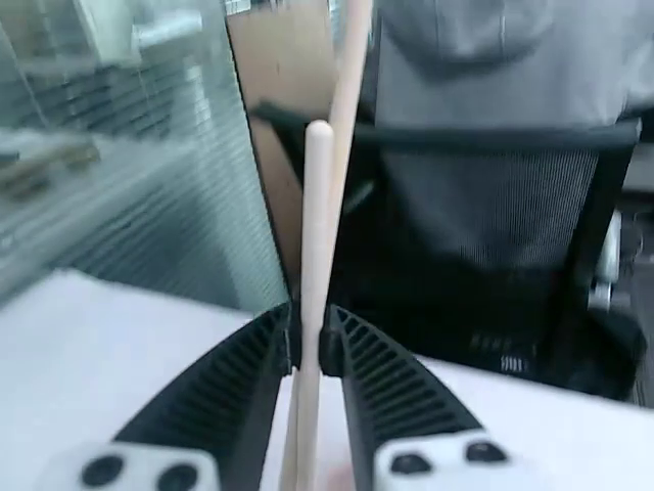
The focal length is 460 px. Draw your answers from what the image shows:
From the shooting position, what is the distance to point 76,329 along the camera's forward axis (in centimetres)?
55.6

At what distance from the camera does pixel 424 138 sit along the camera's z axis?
1.830 ft

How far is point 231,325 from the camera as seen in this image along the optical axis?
537 millimetres

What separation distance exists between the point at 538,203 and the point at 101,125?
0.727 metres

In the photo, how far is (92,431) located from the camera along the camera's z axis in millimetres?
439

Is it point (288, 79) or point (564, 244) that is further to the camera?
point (288, 79)

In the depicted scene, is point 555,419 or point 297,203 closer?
point 555,419

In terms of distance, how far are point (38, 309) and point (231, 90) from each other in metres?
0.653

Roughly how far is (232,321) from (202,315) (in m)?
0.041

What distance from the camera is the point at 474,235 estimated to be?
2.283ft

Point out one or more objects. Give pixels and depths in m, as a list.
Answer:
- upright chopstick [318,247]: 0.123 m
- dark office chair [491,205]: 0.643 m

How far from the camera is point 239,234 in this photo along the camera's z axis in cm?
112.8

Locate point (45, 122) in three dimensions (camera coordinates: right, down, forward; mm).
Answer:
(-461, -196, 732)

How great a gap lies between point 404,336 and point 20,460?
608 mm

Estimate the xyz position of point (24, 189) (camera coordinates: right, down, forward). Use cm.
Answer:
(-48.4, -8.7, 71.5)

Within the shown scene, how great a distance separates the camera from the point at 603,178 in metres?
0.549

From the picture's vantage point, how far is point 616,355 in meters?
0.757

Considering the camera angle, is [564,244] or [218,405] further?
[564,244]
